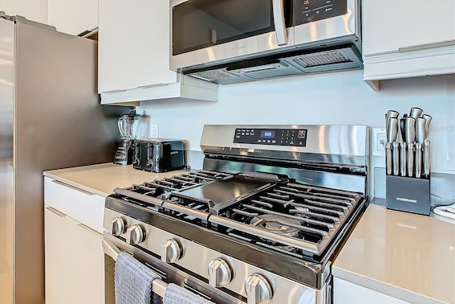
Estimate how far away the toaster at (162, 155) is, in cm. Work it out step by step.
Opposite edges: (132, 155), (186, 155)
Real size ≈ 33.2 cm
Size in pixels = 186 - 132 = 54 px
Focal length ≈ 280 px
Depth = focal length × real size / size in pixels = 280 × 33.2 / 54 = 172.1 cm
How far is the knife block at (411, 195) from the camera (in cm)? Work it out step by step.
Opposite edges: (385, 195), (430, 195)
Real size ≈ 15.1 cm
Size in pixels = 430 - 385 = 45 px
Depth = focal length × real size / size in pixels = 280 × 15.1 / 45 = 94.0 cm
